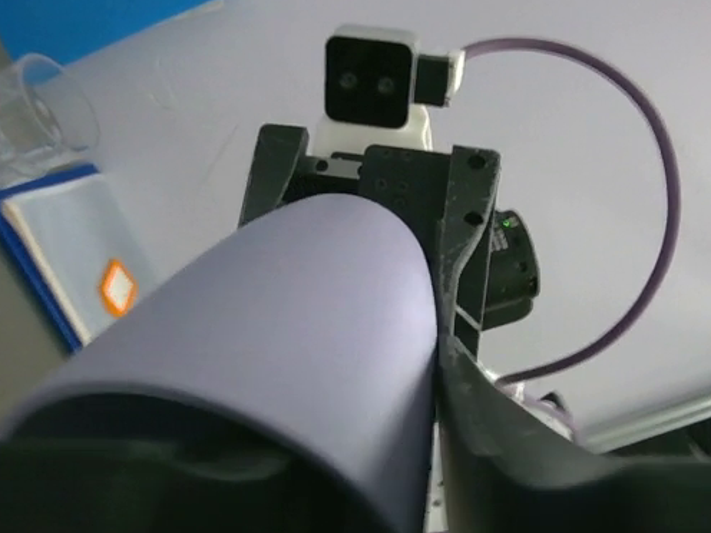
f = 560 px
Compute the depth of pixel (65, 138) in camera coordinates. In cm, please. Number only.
45.8

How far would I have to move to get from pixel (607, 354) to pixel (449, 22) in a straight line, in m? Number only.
0.524

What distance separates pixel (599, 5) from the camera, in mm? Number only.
674

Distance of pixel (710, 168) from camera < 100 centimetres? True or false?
true

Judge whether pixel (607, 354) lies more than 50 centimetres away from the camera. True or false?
true

